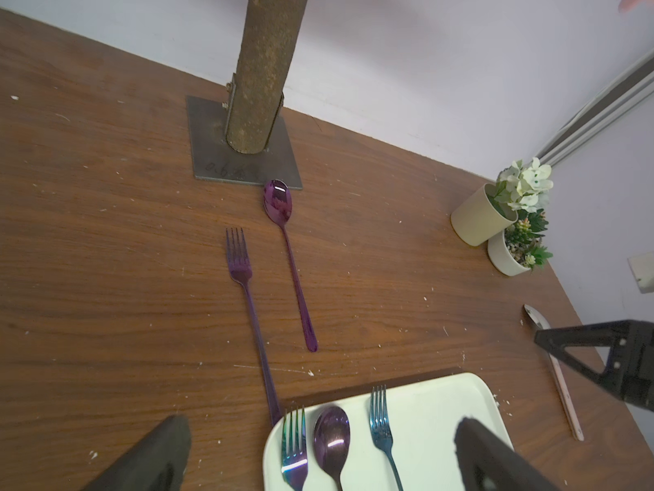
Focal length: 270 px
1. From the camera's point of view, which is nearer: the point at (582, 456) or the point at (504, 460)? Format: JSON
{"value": "point at (504, 460)"}
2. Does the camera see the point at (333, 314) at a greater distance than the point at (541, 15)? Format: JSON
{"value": false}
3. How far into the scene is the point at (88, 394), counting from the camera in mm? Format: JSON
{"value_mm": 205}
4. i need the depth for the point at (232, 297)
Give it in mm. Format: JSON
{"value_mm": 302}
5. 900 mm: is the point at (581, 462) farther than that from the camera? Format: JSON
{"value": false}
